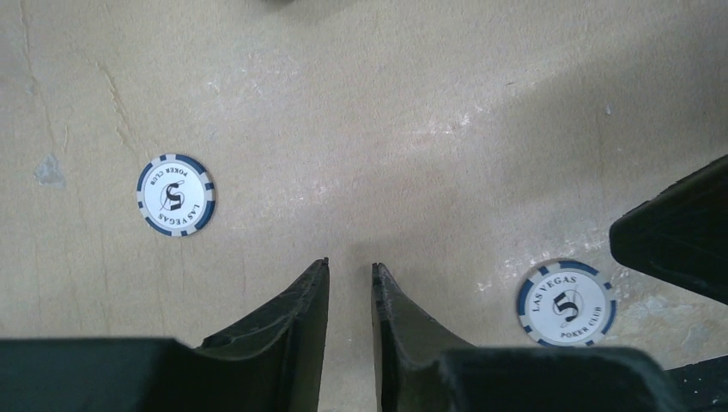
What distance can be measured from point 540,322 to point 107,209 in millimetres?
215

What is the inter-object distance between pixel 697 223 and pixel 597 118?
0.082m

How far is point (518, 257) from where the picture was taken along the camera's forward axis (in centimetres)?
16.1

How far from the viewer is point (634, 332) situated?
6.19 inches

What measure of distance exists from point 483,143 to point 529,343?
9.1 centimetres

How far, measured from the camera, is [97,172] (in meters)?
0.184

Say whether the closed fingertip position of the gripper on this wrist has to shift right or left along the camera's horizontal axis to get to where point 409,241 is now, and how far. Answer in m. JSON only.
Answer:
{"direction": "right", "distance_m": 0.026}

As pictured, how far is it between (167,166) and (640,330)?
22.6cm

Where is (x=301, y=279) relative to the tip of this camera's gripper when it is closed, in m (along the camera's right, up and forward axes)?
(-0.014, 0.001, -0.027)

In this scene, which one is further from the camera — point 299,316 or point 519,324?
point 519,324

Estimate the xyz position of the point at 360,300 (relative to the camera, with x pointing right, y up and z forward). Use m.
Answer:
(-0.004, -0.043, 0.172)

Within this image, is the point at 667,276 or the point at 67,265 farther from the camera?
the point at 67,265

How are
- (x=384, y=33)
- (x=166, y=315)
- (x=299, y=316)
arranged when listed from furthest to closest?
(x=166, y=315)
(x=384, y=33)
(x=299, y=316)

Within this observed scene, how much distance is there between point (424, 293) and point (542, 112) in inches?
3.65

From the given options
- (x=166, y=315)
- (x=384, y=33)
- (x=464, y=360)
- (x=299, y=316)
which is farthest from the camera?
(x=166, y=315)

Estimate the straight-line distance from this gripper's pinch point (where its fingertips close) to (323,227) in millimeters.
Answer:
31

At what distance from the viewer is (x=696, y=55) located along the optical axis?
0.144 m

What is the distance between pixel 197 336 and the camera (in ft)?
0.607

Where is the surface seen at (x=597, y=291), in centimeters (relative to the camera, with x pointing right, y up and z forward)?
(9.8, -3.5, 15.8)

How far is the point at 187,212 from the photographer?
176 millimetres

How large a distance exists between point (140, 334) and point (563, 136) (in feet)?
0.737

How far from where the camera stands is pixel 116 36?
175mm

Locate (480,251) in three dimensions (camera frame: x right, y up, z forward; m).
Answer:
(0.049, -0.019, 0.163)

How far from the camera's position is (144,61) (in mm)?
175

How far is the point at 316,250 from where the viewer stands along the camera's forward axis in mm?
172

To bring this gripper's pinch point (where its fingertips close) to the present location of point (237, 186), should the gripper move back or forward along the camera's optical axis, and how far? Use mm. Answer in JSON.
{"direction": "forward", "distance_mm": 26}

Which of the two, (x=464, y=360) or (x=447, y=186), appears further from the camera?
(x=447, y=186)
